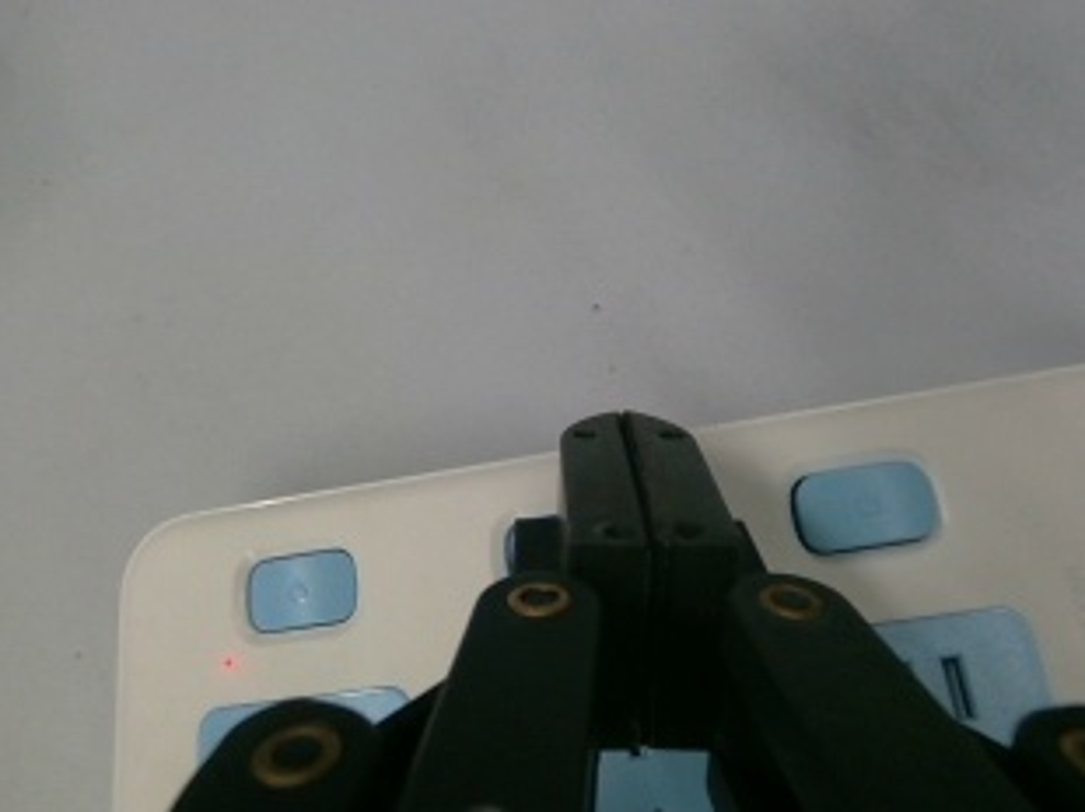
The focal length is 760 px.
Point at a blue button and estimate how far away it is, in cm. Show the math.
Location: (866, 505)
Edge pixels: (797, 518), (932, 496)
Size in pixels = √((932 - 797)² + (518 - 496)²) = 137 px
Real size ≈ 1.8 cm
Depth = focal length × real size / size in pixels = 760 × 1.8 / 137 = 10.0 cm
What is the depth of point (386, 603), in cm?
11.4
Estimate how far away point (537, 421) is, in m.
0.148
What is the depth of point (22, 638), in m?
0.157
